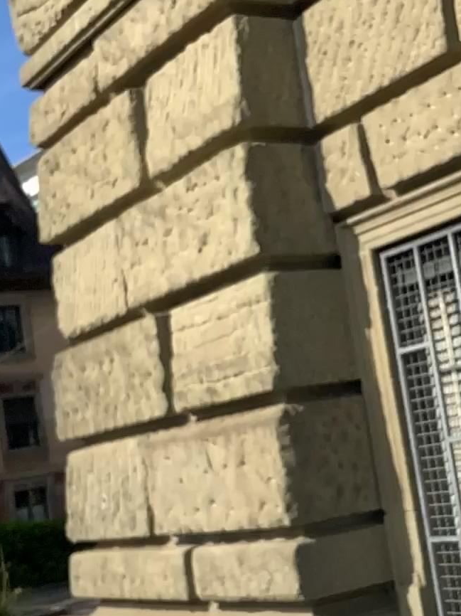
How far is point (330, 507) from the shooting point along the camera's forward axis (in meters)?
4.24

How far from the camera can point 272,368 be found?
4310mm

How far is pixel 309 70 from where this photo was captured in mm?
4398

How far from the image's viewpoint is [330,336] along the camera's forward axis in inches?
171

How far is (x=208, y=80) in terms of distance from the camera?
180 inches

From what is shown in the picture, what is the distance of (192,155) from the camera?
183 inches

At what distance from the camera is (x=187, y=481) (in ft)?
15.4

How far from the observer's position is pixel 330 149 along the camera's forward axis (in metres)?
4.36

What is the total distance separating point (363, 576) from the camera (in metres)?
4.27
